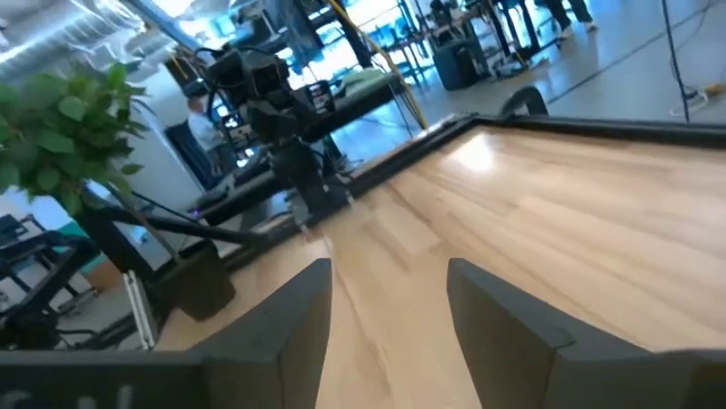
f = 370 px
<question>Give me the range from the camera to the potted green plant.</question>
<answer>0.441 m</answer>
